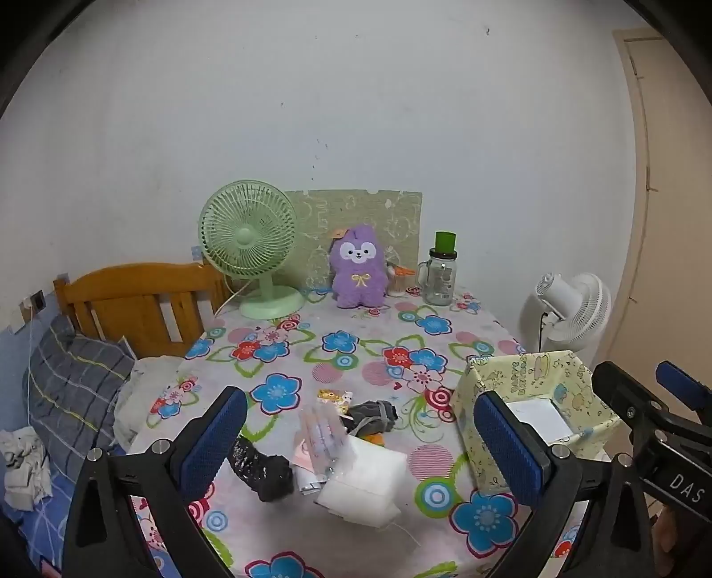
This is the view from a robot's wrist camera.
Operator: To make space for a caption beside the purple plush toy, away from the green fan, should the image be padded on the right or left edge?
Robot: Right.
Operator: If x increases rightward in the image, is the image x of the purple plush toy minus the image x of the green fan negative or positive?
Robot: Positive.
